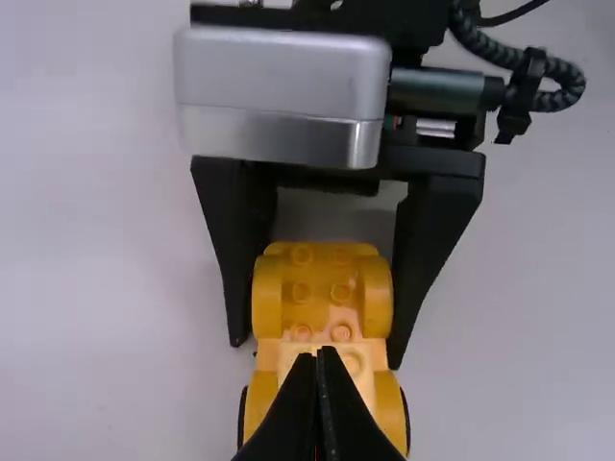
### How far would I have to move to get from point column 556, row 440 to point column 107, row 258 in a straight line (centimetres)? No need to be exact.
around 22 cm

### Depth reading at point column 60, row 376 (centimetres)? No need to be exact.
around 16 cm

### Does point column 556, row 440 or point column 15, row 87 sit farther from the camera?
point column 15, row 87

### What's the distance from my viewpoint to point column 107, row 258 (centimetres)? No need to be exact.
around 18 cm

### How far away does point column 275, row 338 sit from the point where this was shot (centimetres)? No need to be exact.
around 14 cm

